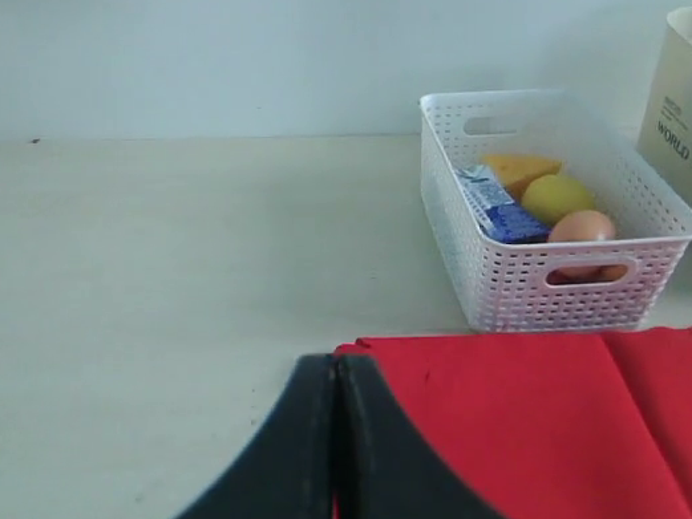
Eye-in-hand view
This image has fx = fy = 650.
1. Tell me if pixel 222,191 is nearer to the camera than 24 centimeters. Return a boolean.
false
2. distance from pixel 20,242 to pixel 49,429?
around 19.9 centimeters
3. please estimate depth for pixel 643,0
around 61.3 centimeters
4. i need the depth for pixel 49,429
around 40.0 centimeters
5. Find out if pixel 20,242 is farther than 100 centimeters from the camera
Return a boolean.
false
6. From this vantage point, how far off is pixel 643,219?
around 47.9 centimeters
